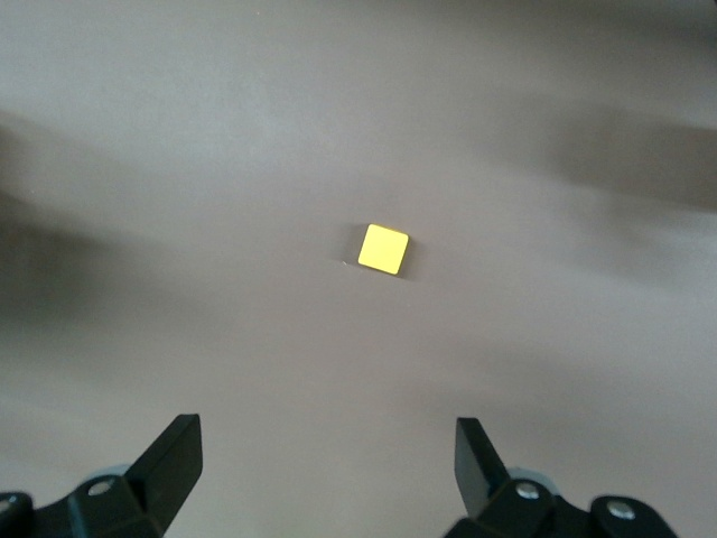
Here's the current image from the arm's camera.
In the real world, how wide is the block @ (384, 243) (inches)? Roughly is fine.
2 inches
